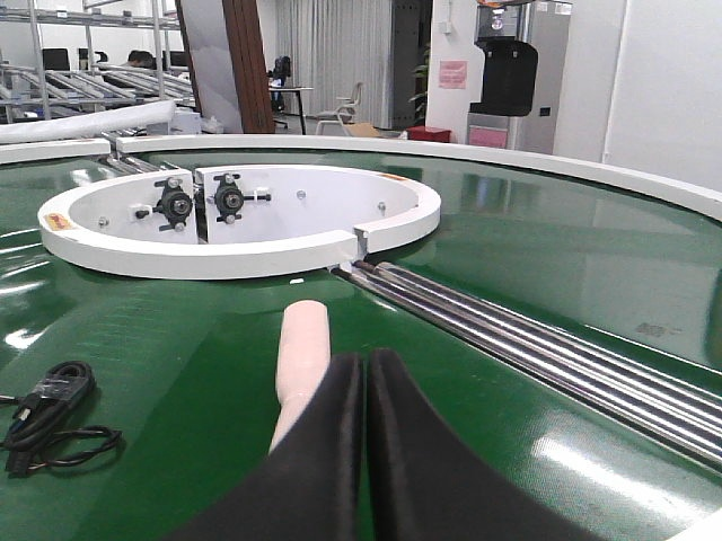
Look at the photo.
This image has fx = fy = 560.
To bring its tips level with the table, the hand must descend 19.1 centimeters.
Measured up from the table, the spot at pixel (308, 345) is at 6.0 centimeters.
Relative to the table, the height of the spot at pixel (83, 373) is 1.7 centimeters.
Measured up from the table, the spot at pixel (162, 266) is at 2.2 centimeters.
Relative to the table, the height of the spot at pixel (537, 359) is 0.0 centimeters.
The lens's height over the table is 25.9 centimeters.
